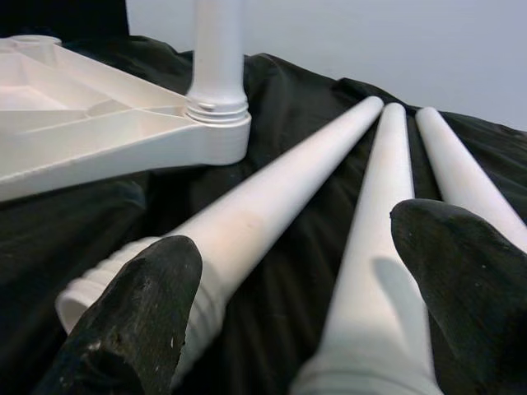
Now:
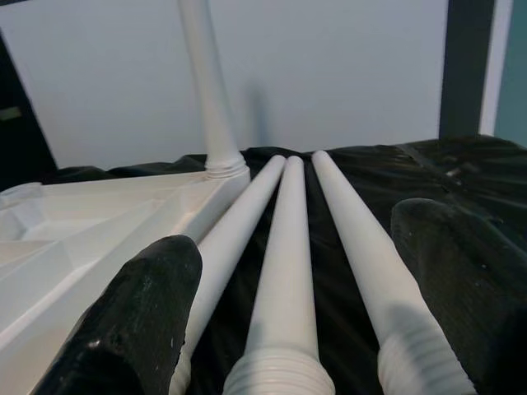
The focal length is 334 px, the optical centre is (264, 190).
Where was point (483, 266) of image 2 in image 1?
on the gripper
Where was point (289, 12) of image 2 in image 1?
out of view
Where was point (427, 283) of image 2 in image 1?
on the gripper
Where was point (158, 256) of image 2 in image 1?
on the gripper
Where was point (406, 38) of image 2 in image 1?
out of view
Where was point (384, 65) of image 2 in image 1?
out of view
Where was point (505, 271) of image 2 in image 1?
on the gripper
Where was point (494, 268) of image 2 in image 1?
on the gripper
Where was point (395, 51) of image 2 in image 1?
out of view
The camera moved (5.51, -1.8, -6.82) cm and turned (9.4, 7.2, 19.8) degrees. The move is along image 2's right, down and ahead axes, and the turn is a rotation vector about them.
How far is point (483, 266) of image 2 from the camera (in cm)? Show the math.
In image 1: it moves with the camera, so can't triangulate
Estimated depth ≈ 6.4 cm
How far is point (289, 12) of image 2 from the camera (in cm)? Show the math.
In image 1: out of view, so can't triangulate
Estimated depth ≈ 56.1 cm
